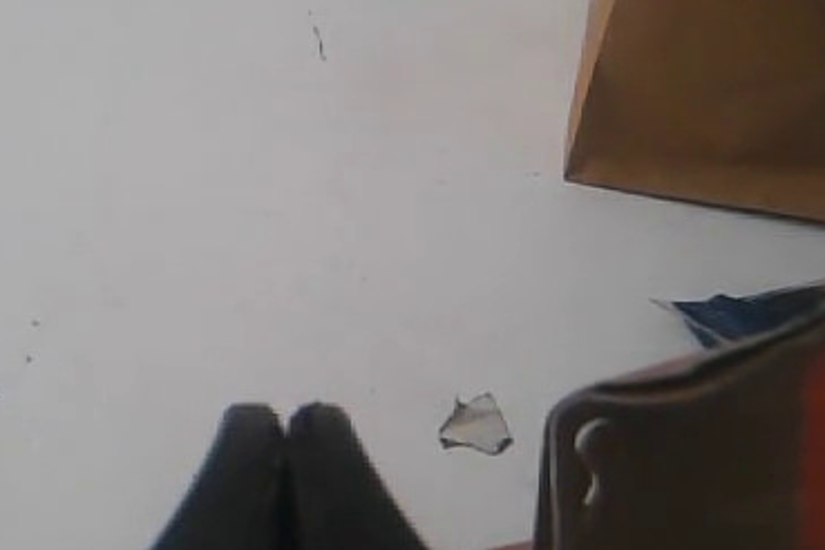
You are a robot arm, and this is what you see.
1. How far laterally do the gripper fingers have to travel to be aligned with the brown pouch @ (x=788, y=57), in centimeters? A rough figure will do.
right by 17cm
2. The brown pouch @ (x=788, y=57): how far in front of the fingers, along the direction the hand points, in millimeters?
257mm
